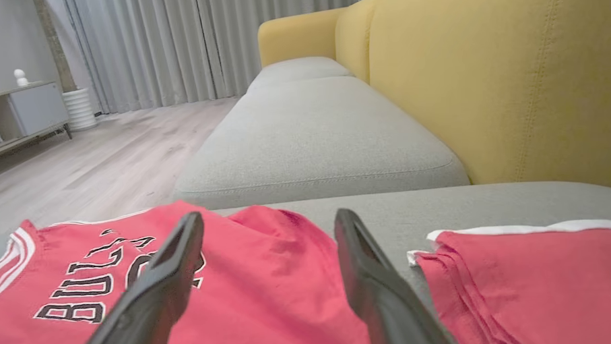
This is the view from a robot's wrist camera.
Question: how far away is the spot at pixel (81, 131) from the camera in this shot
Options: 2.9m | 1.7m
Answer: 2.9m

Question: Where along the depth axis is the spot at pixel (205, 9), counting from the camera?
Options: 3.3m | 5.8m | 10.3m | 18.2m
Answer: 3.3m

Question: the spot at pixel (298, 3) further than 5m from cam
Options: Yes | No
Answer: No

